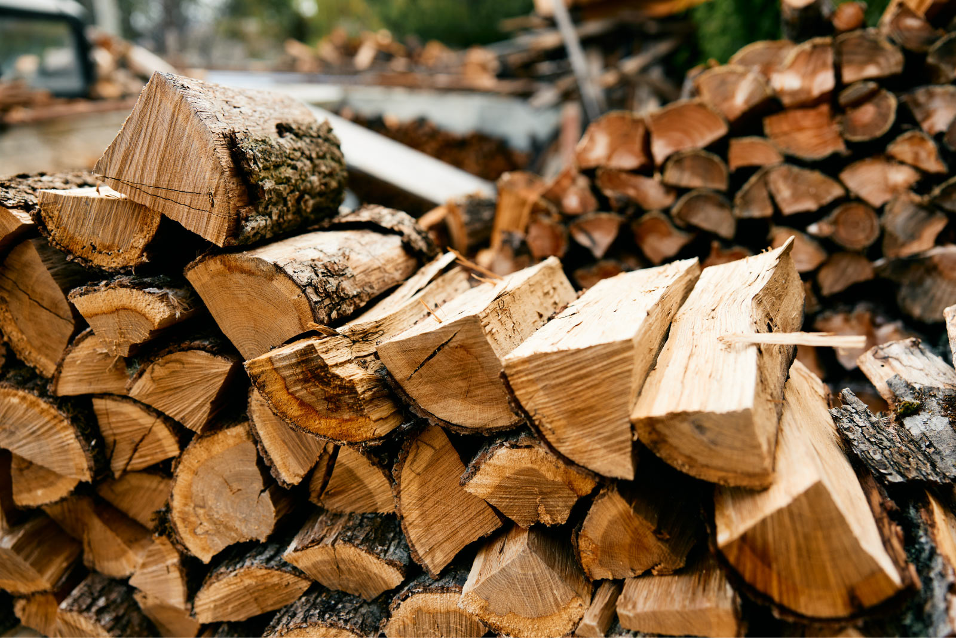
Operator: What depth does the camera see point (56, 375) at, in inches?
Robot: Somewhere near 34.4 in.
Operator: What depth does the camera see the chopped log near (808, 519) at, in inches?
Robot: Somewhere near 20.9 in.
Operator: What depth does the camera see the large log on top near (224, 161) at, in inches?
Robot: Somewhere near 27.7 in.
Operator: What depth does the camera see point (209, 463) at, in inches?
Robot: Somewhere near 33.0 in.
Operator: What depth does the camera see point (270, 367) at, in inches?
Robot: Somewhere near 26.8 in.
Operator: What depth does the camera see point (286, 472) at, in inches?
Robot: Somewhere near 31.2 in.
